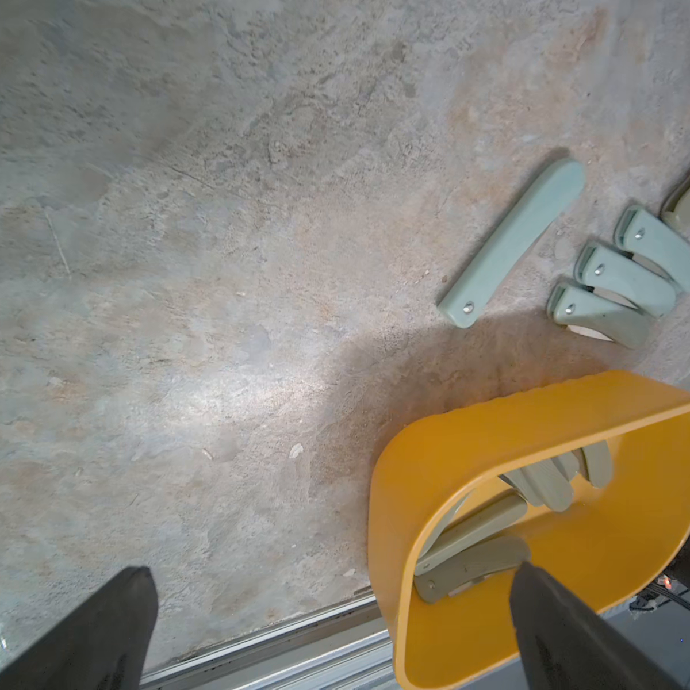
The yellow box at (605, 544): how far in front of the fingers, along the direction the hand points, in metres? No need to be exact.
0.15
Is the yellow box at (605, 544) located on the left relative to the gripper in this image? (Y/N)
N.
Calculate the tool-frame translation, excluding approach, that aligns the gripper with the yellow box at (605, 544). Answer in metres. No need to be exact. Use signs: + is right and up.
[0.21, -0.17]
